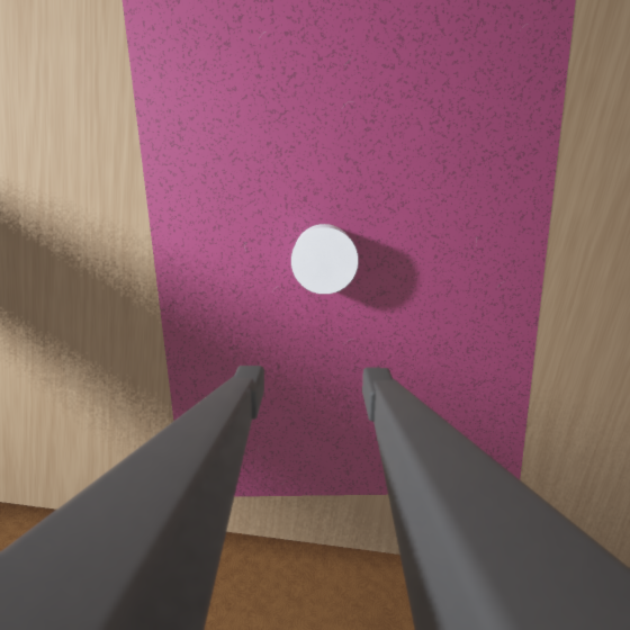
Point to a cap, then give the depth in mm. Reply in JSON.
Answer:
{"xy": [324, 259], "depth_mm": 272}

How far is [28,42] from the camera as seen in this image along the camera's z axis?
0.269 m

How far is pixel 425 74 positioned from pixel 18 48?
24.9cm

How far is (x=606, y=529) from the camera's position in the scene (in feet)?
1.176

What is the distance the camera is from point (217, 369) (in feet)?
1.064

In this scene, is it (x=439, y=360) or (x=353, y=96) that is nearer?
(x=353, y=96)

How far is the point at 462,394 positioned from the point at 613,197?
16.5 cm

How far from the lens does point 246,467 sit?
34.6cm

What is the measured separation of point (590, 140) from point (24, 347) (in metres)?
0.410

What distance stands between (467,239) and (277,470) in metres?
0.223

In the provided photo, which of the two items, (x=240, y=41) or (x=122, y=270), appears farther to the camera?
(x=122, y=270)

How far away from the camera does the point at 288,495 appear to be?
353 millimetres

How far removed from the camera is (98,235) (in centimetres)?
29.9

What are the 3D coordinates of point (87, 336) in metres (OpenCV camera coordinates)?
(-0.164, 0.016, 0.319)

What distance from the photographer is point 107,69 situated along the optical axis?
0.892 feet

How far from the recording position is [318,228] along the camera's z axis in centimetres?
26.7

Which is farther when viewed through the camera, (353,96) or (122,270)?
(122,270)

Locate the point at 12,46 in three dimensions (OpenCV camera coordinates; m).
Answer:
(-0.184, -0.163, 0.269)
